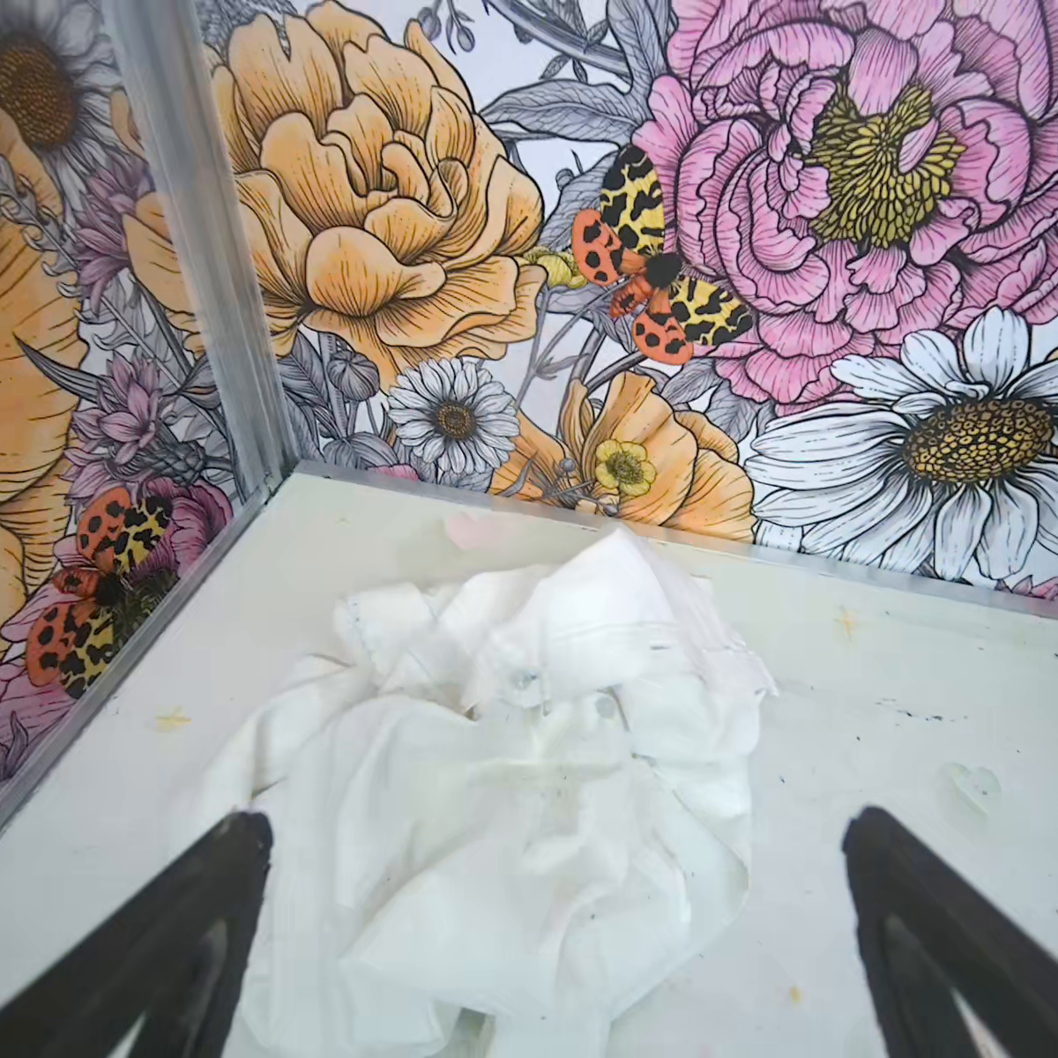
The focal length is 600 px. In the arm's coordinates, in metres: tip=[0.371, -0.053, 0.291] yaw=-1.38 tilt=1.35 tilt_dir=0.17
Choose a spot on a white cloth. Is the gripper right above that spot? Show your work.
White cloth: pixel (511, 778)
Where the gripper would land: below the picture
Gap right in the picture ≈ -0.005 m
Gap up in the picture ≈ 0.123 m
Picture right, in the arm's axes = (cos(yaw), sin(yaw)) = (cos(-1.38), sin(-1.38)) = (0.190, -0.982)
Picture up, in the arm's axes = (-sin(yaw), cos(yaw)) = (0.982, 0.190)
Move = gap right × picture right + gap up × picture up = -0.005 × (0.190, -0.982) + 0.123 × (0.982, 0.190) = (0.120, 0.028) m
New position = tip + move = (0.371, -0.053) + (0.120, 0.028) = (0.491, -0.025) m
Length of the move = √(0.120² + 0.028²) = 0.123 m
Lined up (within 0.02 m)? 0.123 ≥ 0.02, so no
